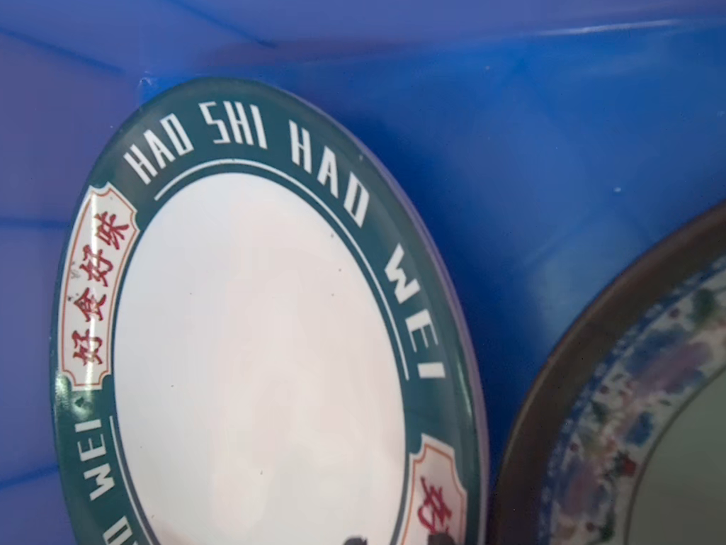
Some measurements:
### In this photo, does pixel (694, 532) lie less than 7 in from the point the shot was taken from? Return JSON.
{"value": true}

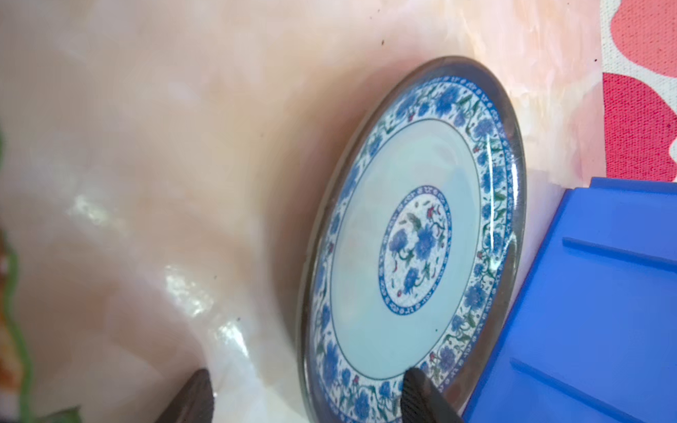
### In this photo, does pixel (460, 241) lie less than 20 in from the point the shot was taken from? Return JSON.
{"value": true}

